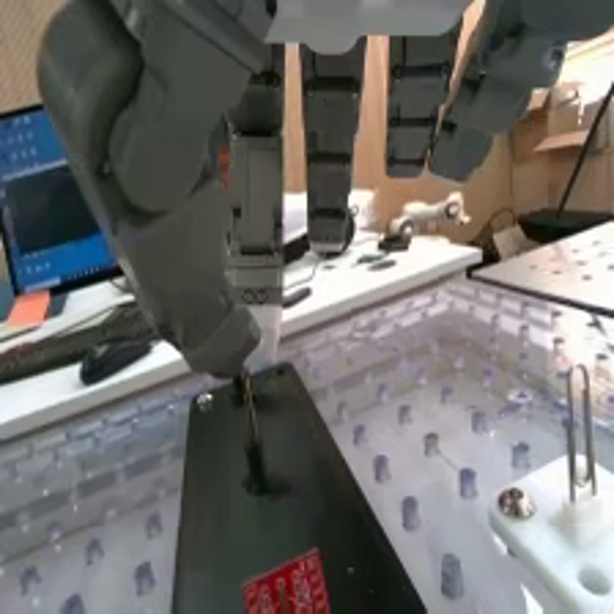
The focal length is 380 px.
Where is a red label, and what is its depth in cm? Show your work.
Pixel: (289, 587)
Endpoints: (248, 581), (324, 581)
Size in the image = 324 - 248 = 76 px
True size: about 1.8 cm
Depth = focal length * true size / size in the image = 380 * 1.8 / 76 = 9.0 cm
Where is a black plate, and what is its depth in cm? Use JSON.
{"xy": [275, 508], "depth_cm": 14.0}
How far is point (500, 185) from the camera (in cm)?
298.5
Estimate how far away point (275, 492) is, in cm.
14.7
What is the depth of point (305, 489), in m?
0.14
